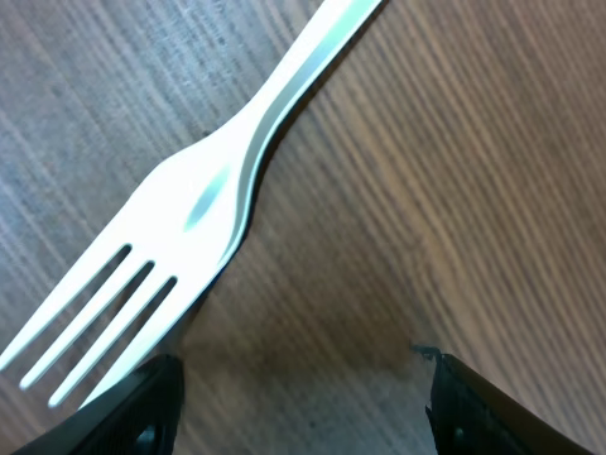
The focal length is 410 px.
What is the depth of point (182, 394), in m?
0.099
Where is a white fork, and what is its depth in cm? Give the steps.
Position in the image: (179, 234)
Opposite edges: (161, 163), (243, 232)
Size in the image = sqrt((243 - 161)^2 + (232 - 163)^2) = 107 px
Actual size: about 2.5 cm
Depth = focal length * actual size / size in the image = 410 * 2.5 / 107 = 9.6 cm
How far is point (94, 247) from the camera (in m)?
0.096
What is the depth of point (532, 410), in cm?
11.1
